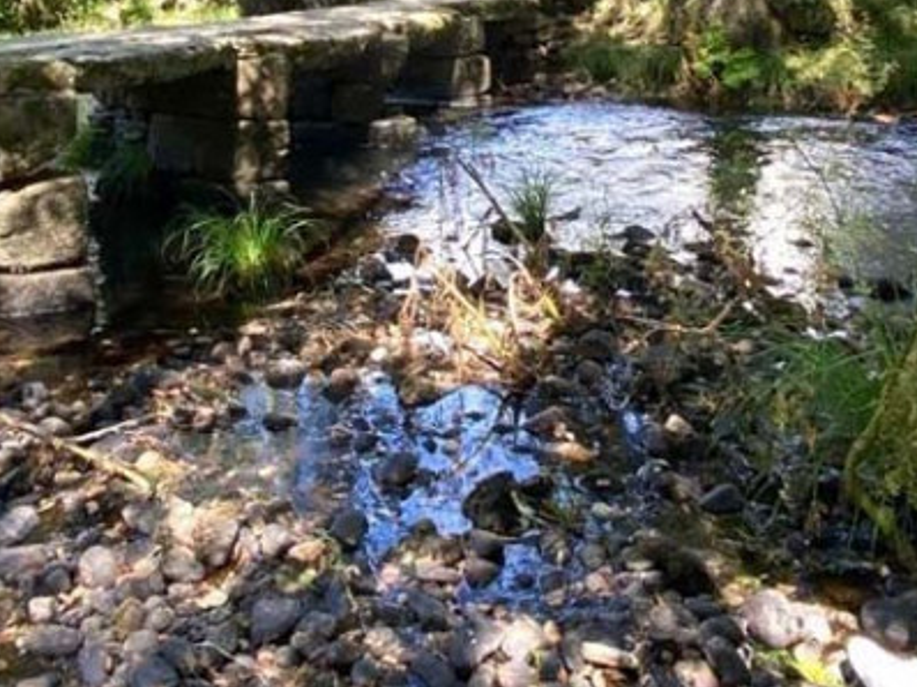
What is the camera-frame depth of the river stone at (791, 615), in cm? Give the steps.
Edges: (740, 606), (831, 640)
Physical size parallel to the image plane ≈ 29.1 cm
Size in pixels = sqrt((831 - 740)^2 + (640 - 606)^2) = 97 px
Focal length ≈ 1180 px
Depth = focal length * physical size / size in pixels = 1180 * 29.1 / 97 = 354.0 cm
